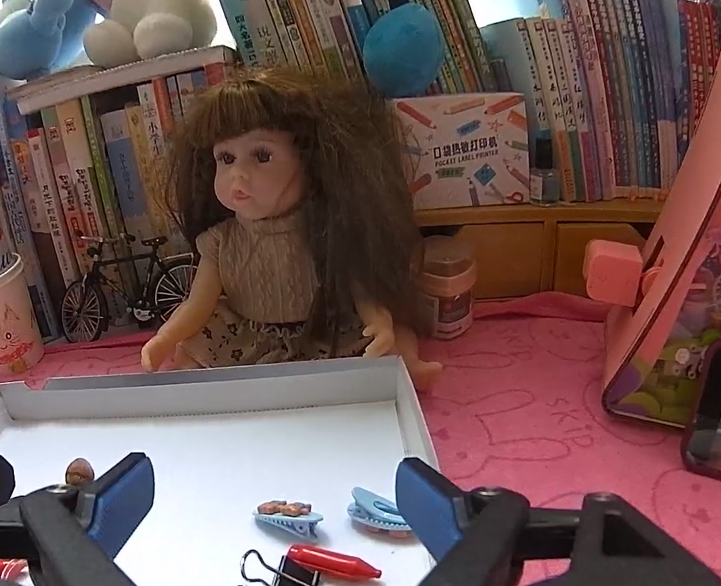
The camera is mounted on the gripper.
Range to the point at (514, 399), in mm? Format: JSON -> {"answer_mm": 343}
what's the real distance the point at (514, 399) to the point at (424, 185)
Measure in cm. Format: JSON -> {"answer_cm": 19.5}
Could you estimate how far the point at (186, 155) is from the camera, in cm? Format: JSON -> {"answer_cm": 35.7}
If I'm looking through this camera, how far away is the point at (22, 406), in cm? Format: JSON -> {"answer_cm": 32.3}
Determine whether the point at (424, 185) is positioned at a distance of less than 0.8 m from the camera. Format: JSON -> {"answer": true}
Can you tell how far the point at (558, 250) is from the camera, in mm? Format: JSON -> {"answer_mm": 451}
